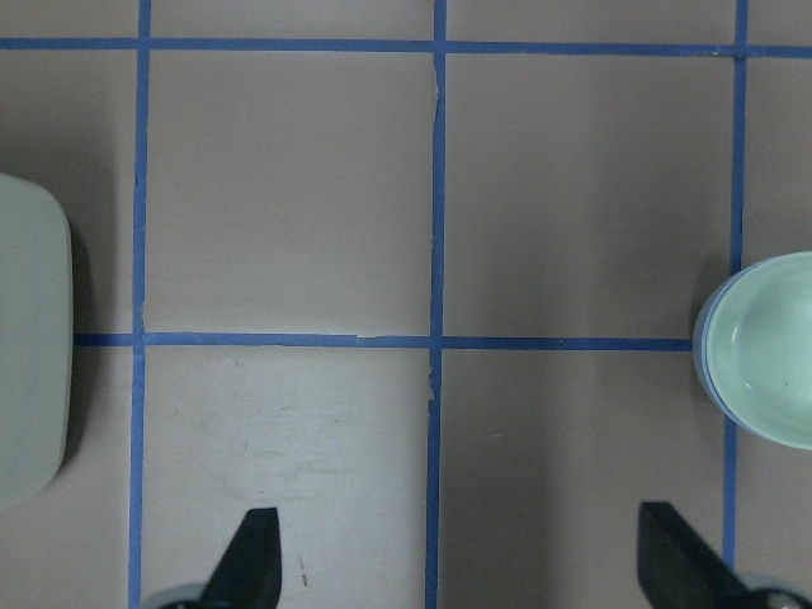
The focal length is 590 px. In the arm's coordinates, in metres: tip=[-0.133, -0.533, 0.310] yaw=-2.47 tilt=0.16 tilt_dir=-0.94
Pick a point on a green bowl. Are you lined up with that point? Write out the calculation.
Green bowl: pixel (754, 324)
Going straight down, the gripper lands at: (426, 395)
Gap right in the picture ≈ 0.261 m
Gap up in the picture ≈ 0.053 m
Picture right, in the arm's axes = (cos(yaw), sin(yaw)) = (cos(-2.47), sin(-2.47)) = (-0.783, -0.622)
Picture up, in the arm's axes = (-sin(yaw), cos(yaw)) = (0.622, -0.783)
Move = gap right × picture right + gap up × picture up = 0.261 × (-0.783, -0.622) + 0.053 × (0.622, -0.783) = (-0.171, -0.204) m
Target = tip + move = (-0.133, -0.533) + (-0.171, -0.204) = (-0.304, -0.737) m
Distance to move = √((-0.171)² + (-0.204)²) = 0.266 m
Lined up (within 0.02 m)? 0.266 ≥ 0.02, so no
